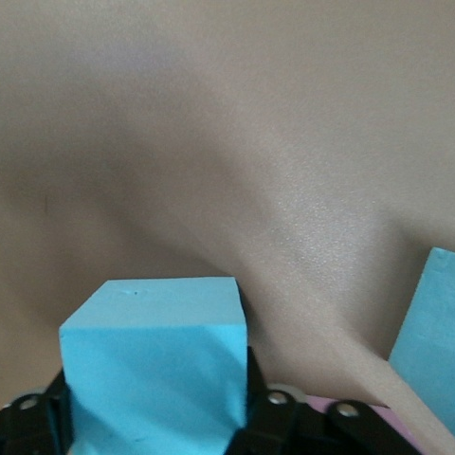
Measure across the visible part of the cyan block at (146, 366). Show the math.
True size ~ 5.9 cm
Edges: (63, 366), (245, 366)
Apparent size = 245 - 63 = 182 px
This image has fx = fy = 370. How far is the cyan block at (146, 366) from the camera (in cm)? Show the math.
Depth = focal length * true size / apparent size = 370 * 5.9 / 182 = 12.0 cm
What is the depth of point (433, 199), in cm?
16.1
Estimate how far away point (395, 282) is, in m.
0.166
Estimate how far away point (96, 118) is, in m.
0.168
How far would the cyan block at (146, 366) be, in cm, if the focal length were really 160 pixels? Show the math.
Depth = focal length * true size / apparent size = 160 * 5.9 / 182 = 5.2 cm
